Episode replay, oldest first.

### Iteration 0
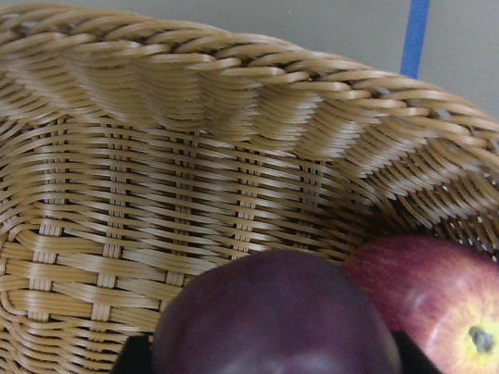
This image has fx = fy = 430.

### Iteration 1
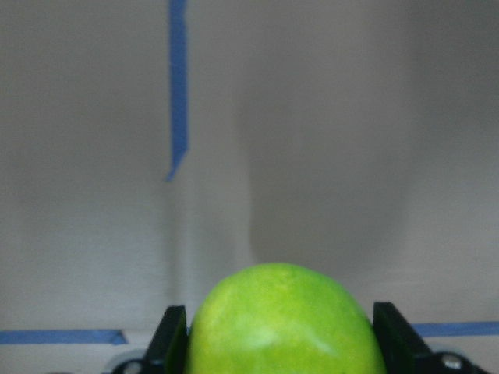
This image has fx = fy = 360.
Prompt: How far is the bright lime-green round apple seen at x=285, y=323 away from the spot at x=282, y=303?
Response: 0.009 m

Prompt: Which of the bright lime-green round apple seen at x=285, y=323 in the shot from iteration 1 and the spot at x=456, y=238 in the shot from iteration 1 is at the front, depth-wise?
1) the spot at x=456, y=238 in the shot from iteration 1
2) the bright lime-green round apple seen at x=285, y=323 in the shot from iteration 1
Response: 2

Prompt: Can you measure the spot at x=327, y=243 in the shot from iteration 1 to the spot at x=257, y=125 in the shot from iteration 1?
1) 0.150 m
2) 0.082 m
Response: 2

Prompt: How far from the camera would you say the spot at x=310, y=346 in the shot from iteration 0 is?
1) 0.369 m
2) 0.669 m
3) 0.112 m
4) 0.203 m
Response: 3

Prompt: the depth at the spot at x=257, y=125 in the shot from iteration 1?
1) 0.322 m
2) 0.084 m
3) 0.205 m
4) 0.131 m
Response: 3

